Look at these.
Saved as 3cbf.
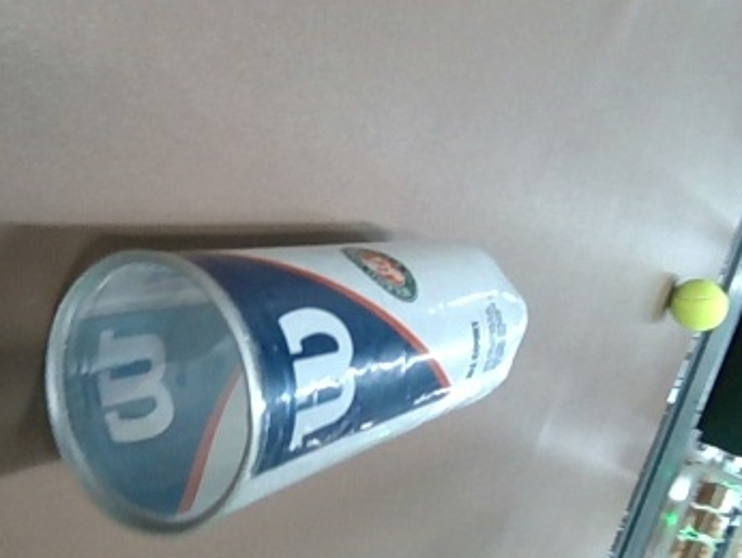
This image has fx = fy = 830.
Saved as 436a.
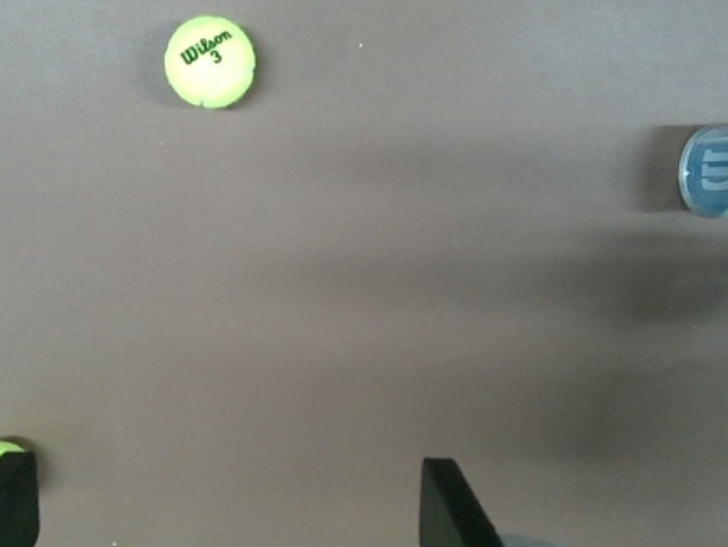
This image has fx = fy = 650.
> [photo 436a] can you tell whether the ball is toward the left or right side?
Left.
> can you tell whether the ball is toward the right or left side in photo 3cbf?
Right.
